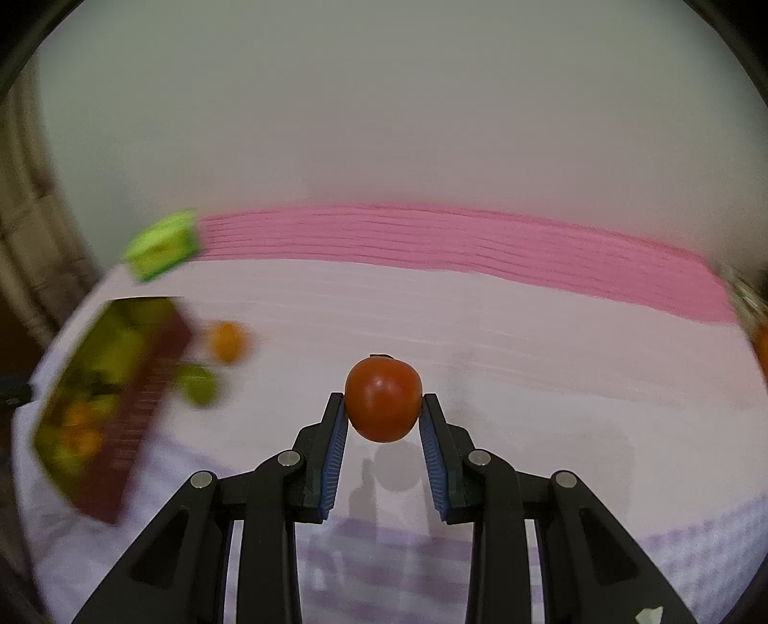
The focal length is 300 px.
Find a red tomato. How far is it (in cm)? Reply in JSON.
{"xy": [382, 390], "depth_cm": 10.5}
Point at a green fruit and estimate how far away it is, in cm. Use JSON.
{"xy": [198, 384], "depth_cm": 20.1}
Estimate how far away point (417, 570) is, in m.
0.126
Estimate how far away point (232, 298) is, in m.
0.311
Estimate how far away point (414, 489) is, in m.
0.163
